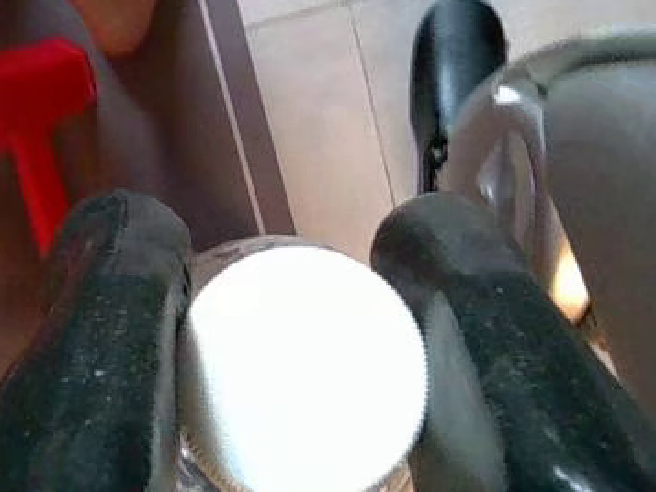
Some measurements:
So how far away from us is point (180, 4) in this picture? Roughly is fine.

61 cm or so.

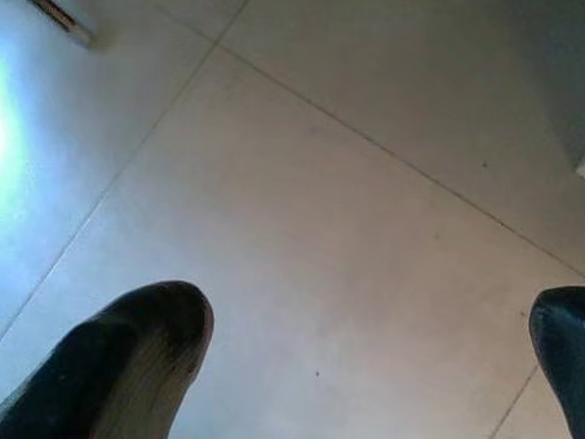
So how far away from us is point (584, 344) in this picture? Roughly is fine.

8 cm or so.

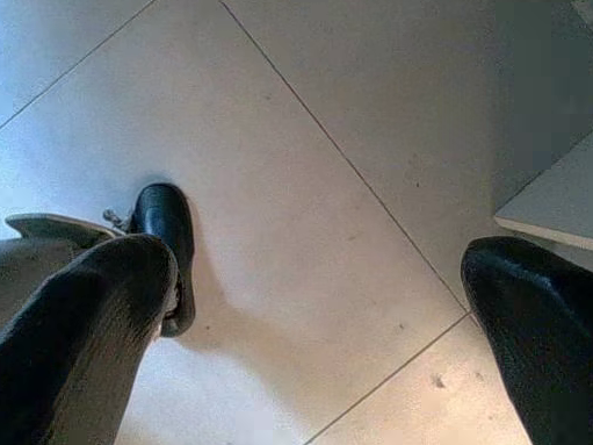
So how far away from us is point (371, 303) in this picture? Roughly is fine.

66 cm or so.

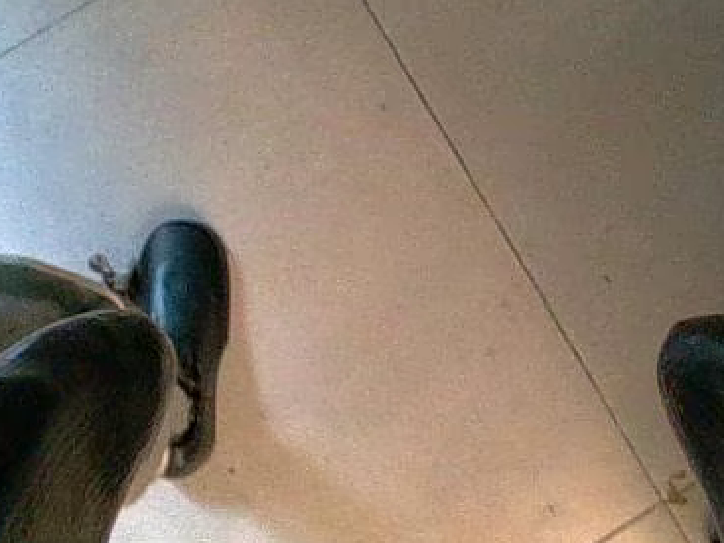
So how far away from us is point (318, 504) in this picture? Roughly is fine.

66 cm or so.

